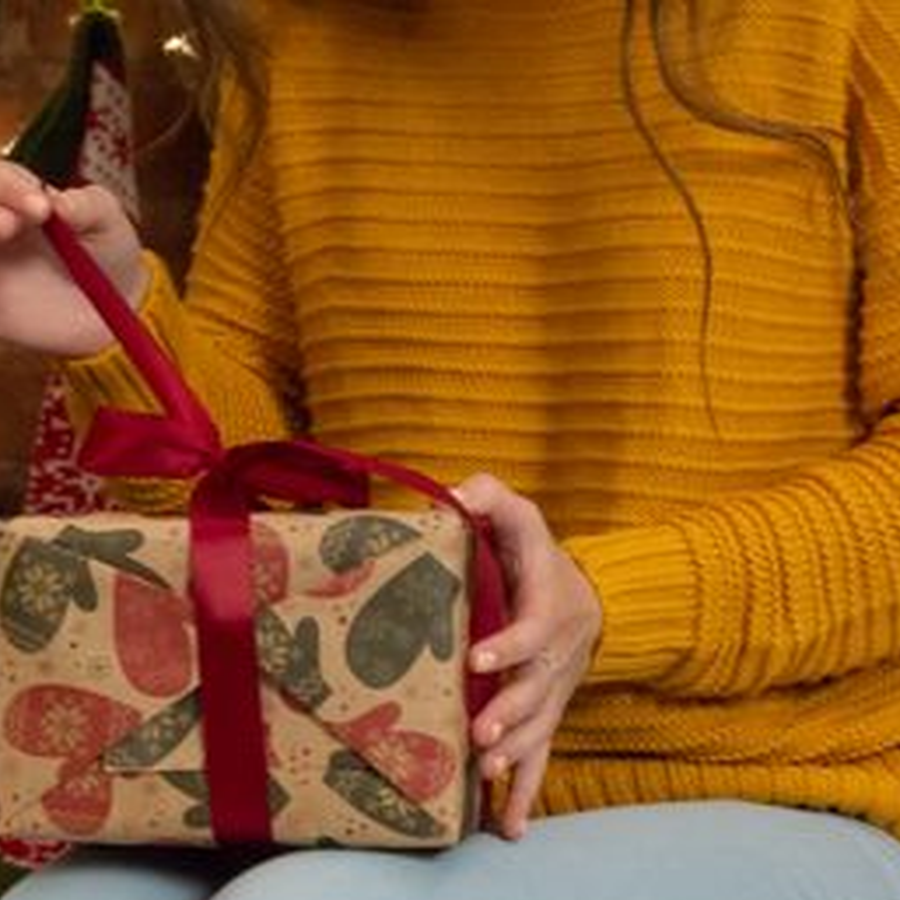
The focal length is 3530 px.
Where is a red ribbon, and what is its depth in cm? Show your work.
Location: (229, 544)
Opposite edges: (54, 215), (271, 838)
Apparent span = √((271 − 54)² + (838 − 215)²) = 660 px
Actual span ≈ 30.0 cm
Depth = focal length × actual span / apparent span = 3530 × 30.0 / 660 = 160.5 cm
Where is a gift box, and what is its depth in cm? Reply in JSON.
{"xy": [236, 642], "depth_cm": 158.3}
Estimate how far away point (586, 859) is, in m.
1.672
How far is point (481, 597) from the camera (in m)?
1.624
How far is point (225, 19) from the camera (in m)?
1.936
